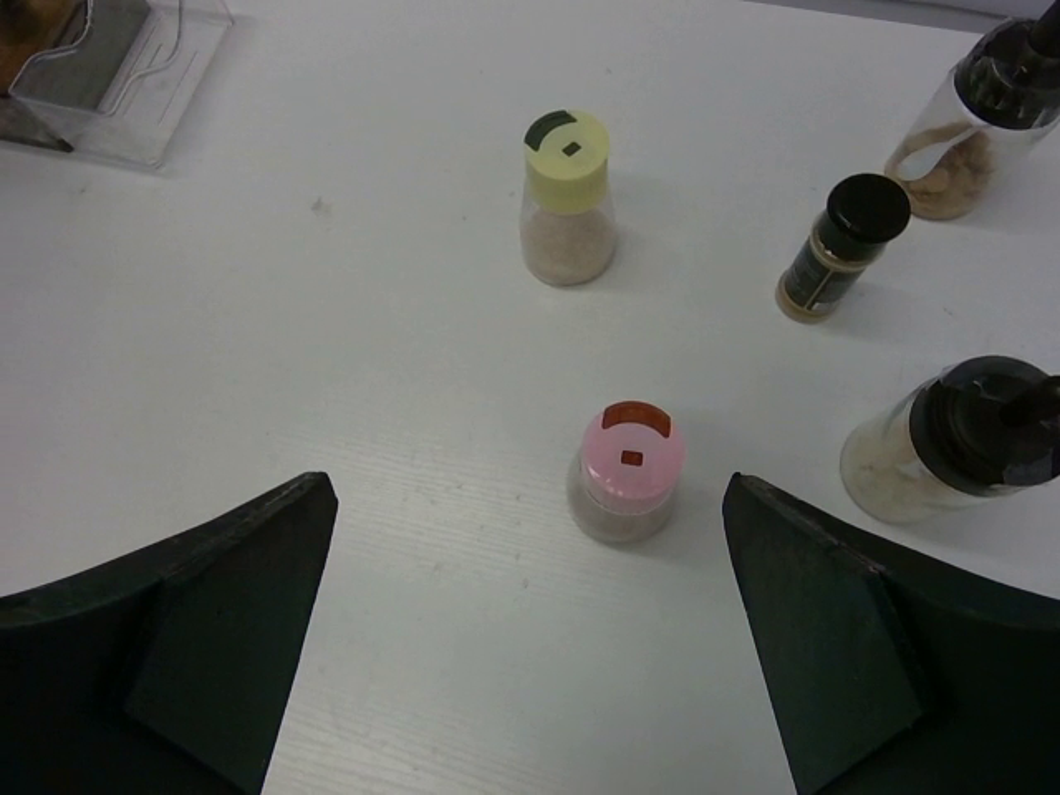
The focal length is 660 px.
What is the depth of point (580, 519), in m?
0.38
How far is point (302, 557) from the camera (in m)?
0.13
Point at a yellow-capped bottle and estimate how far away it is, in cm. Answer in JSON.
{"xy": [568, 231], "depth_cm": 38.5}
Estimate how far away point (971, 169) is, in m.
0.40
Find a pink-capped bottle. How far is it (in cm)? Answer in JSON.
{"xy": [626, 464], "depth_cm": 29.1}
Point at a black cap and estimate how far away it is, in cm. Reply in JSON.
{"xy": [973, 448], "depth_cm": 28.1}
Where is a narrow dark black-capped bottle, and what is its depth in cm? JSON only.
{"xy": [867, 214], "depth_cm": 32.8}
